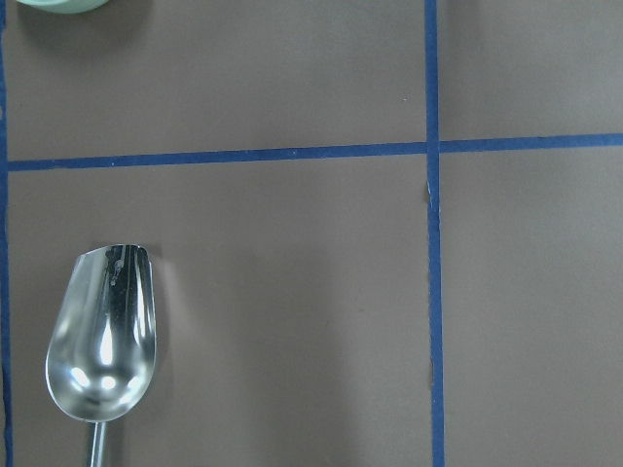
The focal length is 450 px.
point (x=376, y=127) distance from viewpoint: 38.6 cm
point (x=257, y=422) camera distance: 40.1 cm
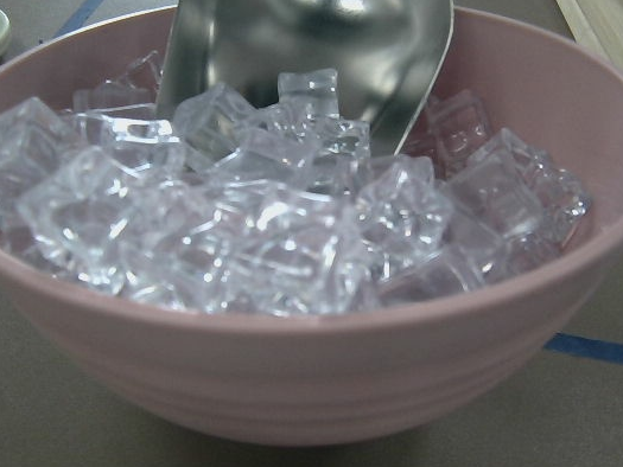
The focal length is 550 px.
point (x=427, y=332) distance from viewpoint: 9.8 cm
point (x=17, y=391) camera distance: 19.7 cm
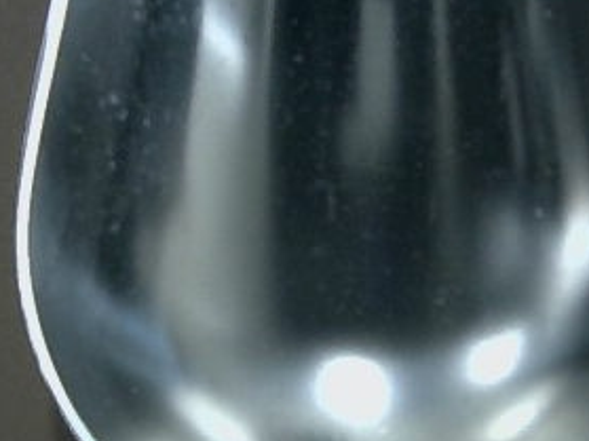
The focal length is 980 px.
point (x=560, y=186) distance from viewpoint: 16.6 cm
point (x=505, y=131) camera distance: 16.6 cm
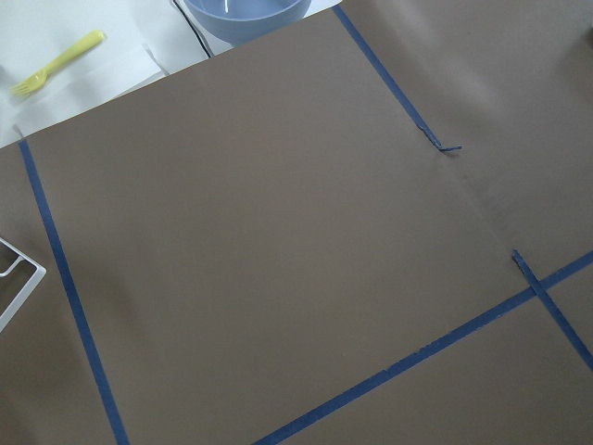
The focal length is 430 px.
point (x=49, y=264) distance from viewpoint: 43.0 cm
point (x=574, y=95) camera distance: 47.9 cm
